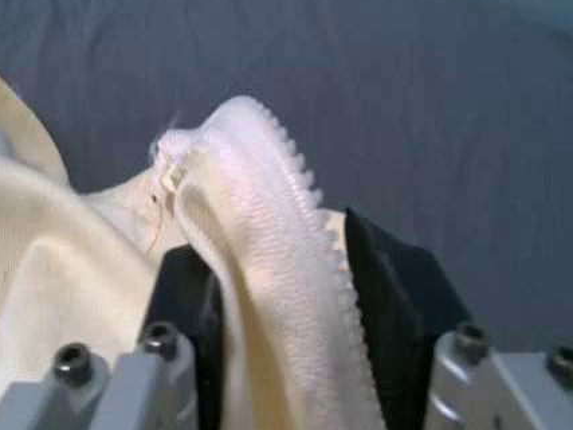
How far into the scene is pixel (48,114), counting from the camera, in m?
0.310
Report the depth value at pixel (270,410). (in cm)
11.5
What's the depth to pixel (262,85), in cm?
32.5
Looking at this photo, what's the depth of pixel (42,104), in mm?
314
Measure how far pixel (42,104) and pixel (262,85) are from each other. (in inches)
6.5
